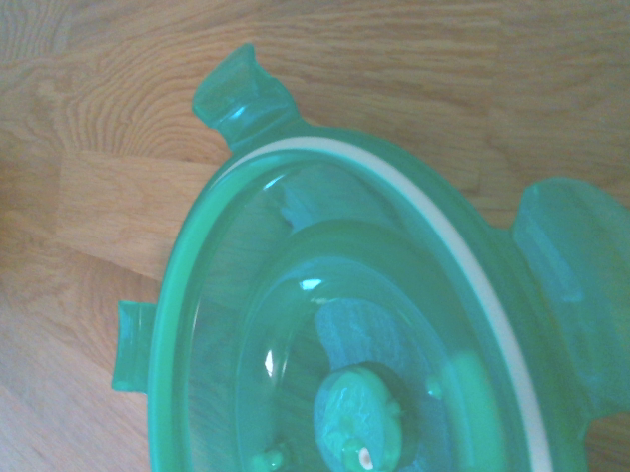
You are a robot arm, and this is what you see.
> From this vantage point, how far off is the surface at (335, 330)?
About 176 mm
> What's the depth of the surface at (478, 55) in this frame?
About 150 mm
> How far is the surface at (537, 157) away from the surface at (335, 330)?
About 74 mm
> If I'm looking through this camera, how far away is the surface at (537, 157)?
About 139 mm
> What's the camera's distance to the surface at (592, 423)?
About 131 mm
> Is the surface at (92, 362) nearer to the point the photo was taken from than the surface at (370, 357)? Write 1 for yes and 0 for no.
0
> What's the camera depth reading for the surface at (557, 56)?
About 136 mm
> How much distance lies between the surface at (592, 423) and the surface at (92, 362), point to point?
About 230 mm
